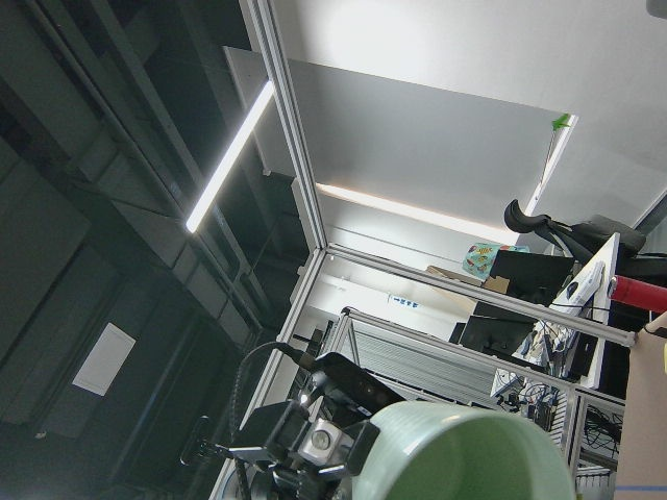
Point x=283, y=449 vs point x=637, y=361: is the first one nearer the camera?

yes

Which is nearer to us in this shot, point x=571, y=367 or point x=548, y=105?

point x=571, y=367

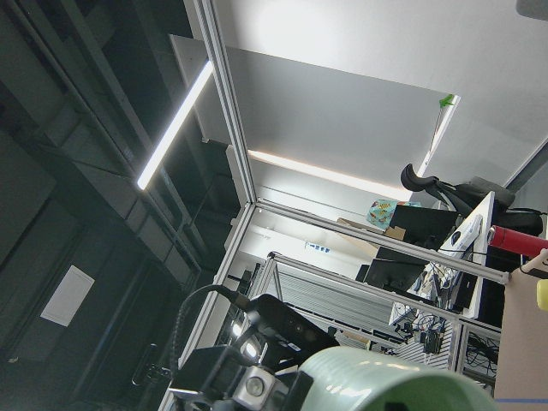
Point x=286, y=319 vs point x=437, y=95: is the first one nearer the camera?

yes

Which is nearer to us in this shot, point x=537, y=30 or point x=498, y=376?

point x=498, y=376

